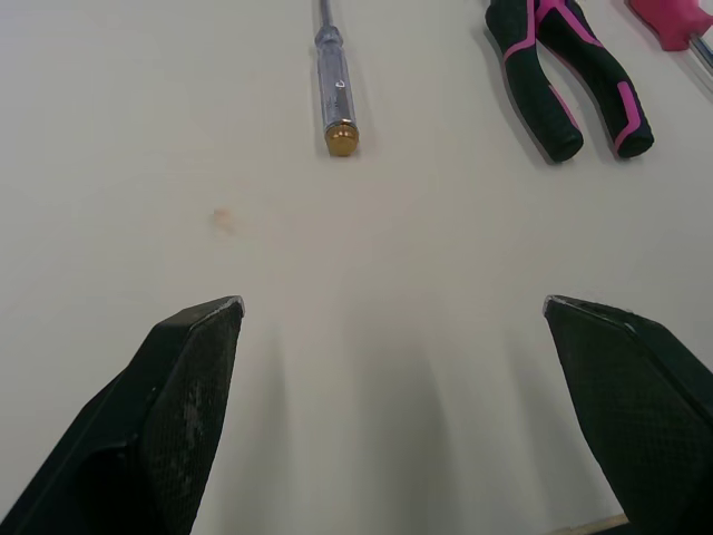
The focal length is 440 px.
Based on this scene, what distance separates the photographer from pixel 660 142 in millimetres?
197

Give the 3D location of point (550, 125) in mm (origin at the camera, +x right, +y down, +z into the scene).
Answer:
(80, -60, 182)

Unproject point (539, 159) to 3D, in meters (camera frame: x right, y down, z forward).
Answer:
(0.078, -0.047, 0.189)

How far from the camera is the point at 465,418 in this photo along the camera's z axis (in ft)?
0.45

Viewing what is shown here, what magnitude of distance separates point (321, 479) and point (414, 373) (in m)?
0.04

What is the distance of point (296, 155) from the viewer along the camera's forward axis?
0.18 metres

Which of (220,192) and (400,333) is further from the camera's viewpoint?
(220,192)

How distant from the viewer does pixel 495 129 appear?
0.645 ft

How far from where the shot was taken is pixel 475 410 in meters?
0.14

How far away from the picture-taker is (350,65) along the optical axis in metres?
0.21

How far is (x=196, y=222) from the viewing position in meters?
0.17

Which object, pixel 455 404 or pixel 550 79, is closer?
pixel 455 404

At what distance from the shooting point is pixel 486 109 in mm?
202

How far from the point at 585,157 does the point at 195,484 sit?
0.19m

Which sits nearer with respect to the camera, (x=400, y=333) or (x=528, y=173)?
(x=400, y=333)

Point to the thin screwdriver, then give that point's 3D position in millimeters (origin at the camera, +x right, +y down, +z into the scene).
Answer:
(333, 79), at (-11, -84, 194)

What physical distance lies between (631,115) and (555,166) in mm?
38

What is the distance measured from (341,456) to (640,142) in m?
0.17
